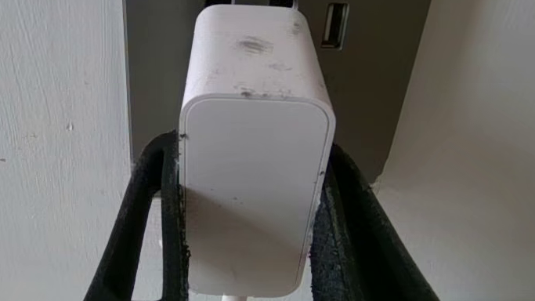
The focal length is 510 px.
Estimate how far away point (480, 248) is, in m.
0.213
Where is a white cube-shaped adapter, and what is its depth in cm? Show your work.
Position in the image: (265, 230)
Edges: (180, 146), (328, 155)
Apparent size = √((328 − 180)² + (155 − 146)²) = 148 px
True size ≈ 3.0 cm
Distance = focal length × true size / apparent size = 510 × 3.0 / 148 = 10.3 cm
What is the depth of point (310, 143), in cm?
10.0
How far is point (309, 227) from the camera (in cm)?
11.3
